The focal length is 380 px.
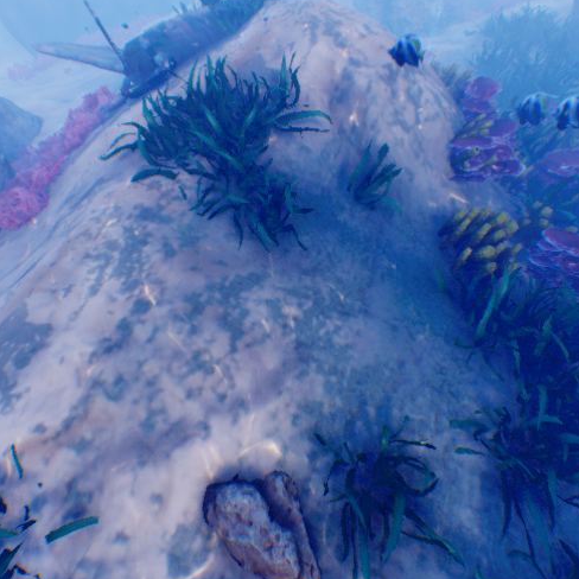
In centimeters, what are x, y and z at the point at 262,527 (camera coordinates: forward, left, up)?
(380, 26, -229)

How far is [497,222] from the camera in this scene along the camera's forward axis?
19.3 ft

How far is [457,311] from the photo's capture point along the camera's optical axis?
5.82 metres

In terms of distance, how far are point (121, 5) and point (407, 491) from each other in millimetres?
30037

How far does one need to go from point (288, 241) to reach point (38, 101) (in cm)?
1652

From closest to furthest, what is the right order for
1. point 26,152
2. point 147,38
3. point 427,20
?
1. point 147,38
2. point 26,152
3. point 427,20

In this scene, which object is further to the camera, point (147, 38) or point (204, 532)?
point (147, 38)

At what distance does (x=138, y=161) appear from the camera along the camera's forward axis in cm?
652

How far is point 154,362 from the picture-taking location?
4399 mm

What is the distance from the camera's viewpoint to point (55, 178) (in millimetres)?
8070

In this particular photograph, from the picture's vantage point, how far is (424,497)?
14.8 ft

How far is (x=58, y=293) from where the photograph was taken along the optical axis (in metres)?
4.99

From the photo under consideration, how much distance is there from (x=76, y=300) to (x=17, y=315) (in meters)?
0.91

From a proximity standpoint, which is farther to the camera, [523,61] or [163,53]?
[523,61]

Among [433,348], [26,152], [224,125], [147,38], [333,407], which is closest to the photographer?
[333,407]

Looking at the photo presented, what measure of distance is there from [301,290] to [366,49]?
4.79m

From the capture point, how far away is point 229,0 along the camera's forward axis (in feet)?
32.5

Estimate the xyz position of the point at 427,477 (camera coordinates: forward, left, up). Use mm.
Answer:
(3919, -1375, -1861)

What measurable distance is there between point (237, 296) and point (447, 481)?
3.36 metres

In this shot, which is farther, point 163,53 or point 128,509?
point 163,53

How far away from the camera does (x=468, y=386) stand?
5.22 m

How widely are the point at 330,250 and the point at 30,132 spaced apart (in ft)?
42.3

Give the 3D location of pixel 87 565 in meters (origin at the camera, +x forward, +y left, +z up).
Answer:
(3.86, 2.00, -2.71)
